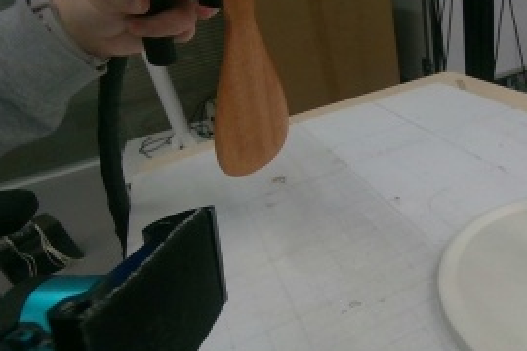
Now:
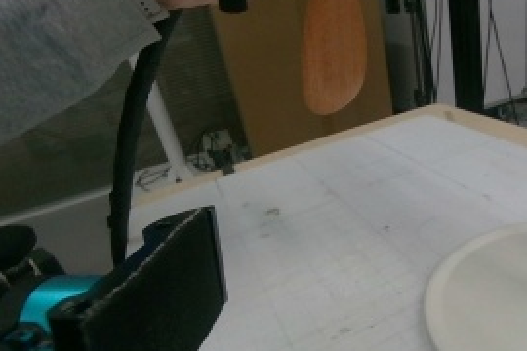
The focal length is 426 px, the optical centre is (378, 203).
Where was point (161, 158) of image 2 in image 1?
[164, 125]
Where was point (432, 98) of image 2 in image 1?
[441, 67]
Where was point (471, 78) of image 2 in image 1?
[482, 47]
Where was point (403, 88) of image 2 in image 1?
[411, 56]
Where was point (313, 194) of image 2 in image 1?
[320, 162]
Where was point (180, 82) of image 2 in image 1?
[182, 47]
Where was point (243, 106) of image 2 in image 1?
hidden
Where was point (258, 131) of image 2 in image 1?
hidden
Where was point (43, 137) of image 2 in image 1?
hidden
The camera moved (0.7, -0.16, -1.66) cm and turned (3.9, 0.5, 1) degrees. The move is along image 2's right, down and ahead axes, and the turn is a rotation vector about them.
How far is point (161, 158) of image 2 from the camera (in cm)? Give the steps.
Same point in image 1: (164, 125)
Lens distortion: small
Corrected for the turn = (164, 125) rotated by (-3.9, -0.5, -1) degrees = (160, 158)
Disparity in x = 160 - 161 = -1 px, too small to triangulate
Estimated depth: about 295.1 cm
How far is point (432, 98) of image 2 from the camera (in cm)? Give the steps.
Same point in image 1: (441, 67)
Lens distortion: small
Corrected for the turn = (441, 67) rotated by (-3.9, -0.5, -1) degrees = (434, 97)
Disparity in x = 434 - 432 = 2 px, too small to triangulate
Estimated depth: about 170.7 cm
